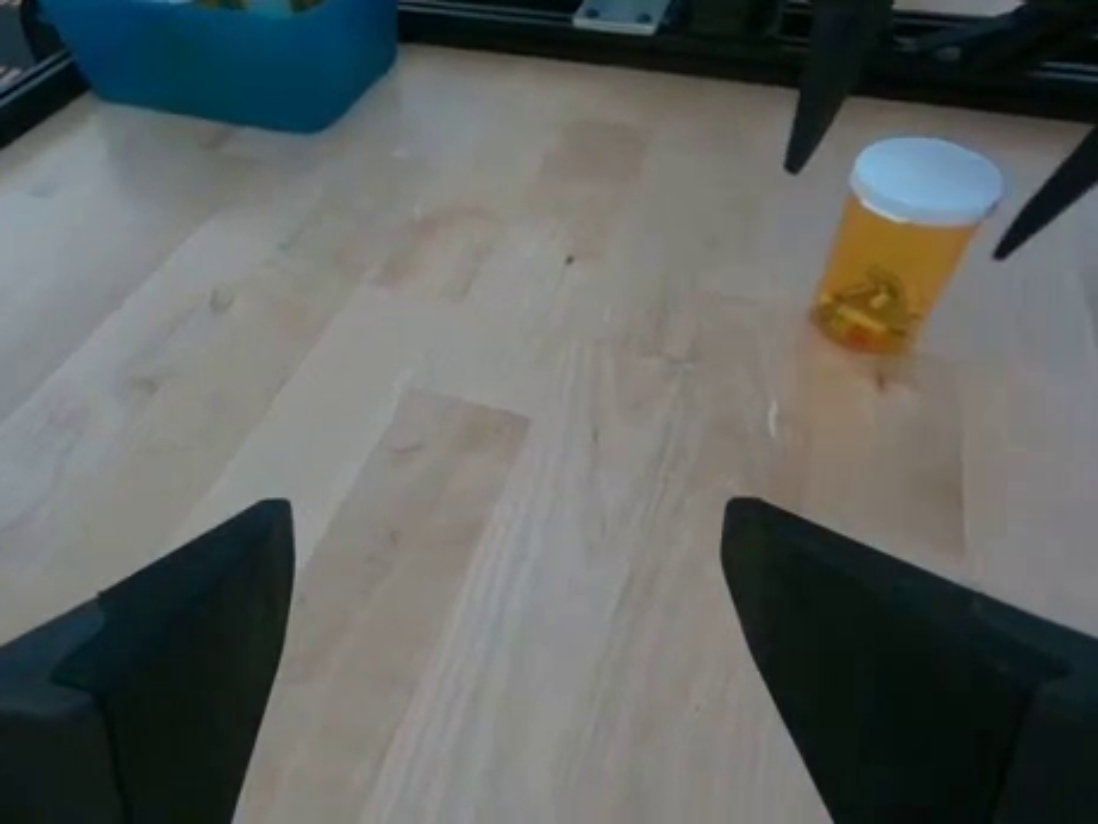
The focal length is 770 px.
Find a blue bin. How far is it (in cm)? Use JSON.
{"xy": [232, 65], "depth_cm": 40.9}
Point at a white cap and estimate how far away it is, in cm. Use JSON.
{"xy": [925, 179], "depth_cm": 25.2}
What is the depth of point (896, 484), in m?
0.249
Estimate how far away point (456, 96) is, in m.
0.444
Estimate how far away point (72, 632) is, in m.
0.068
